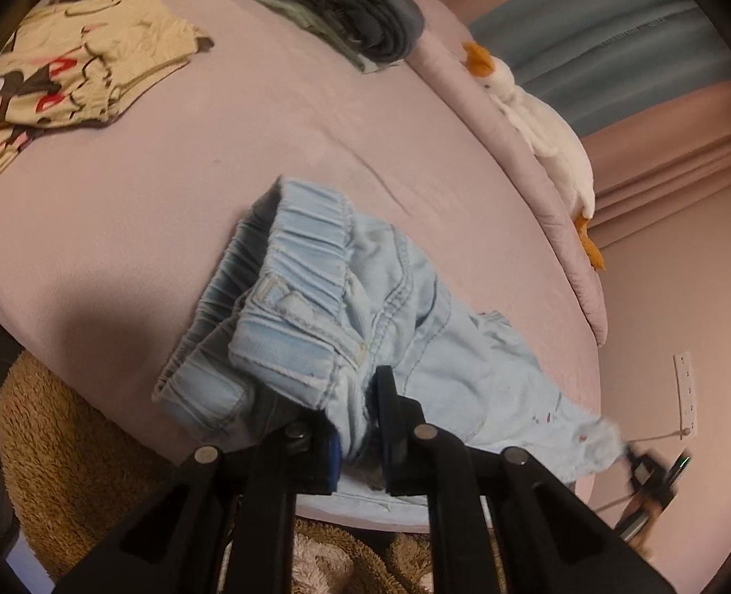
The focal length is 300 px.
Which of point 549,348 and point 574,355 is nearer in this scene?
point 549,348

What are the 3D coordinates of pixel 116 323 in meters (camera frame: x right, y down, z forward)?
(-0.114, 0.012, 0.099)

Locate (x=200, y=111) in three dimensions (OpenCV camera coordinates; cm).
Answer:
(-11.5, -13.1, 15.3)

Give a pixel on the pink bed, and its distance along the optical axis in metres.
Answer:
(172, 187), 0.132 metres

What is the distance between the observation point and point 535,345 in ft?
1.322

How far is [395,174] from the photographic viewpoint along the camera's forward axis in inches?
10.96

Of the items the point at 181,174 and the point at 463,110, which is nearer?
the point at 181,174

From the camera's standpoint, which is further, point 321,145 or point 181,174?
point 321,145

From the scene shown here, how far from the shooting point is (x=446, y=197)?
337mm

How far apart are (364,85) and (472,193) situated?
21.9 cm

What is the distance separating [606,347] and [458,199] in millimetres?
1462

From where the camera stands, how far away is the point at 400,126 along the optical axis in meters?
0.327

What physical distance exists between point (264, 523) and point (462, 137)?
0.595 meters

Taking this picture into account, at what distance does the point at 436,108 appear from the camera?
458 mm

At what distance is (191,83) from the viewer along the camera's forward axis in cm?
15.1

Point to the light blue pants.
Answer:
(364,331)

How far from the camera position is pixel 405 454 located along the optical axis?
0.230 feet

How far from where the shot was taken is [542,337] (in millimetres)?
438

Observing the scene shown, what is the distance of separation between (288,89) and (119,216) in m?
0.192
